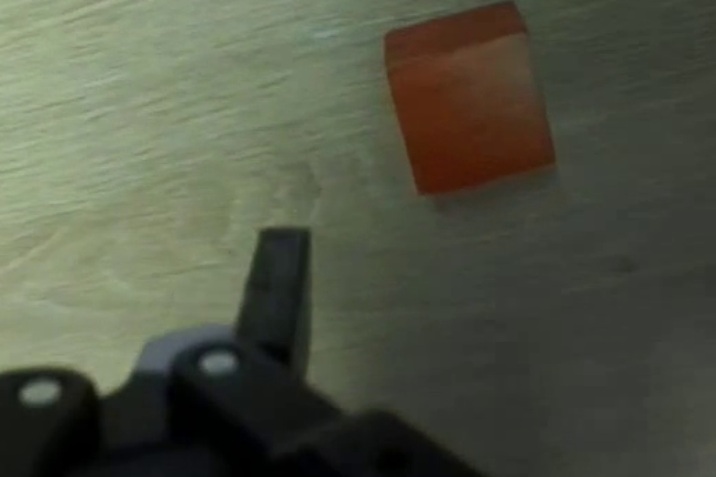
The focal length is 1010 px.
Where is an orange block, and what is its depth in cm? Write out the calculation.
Position in the image: (469, 105)
Edge pixels: (447, 17), (488, 181)
Span in pixels = sqrt((488 - 447)^2 + (181 - 17)^2) = 169 px
Physical span: about 4.8 cm
Distance = focal length * physical span / span in pixels = 1010 * 4.8 / 169 = 28.7 cm
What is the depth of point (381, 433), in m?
0.097
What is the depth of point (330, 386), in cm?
34.0
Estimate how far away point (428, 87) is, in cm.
27.2
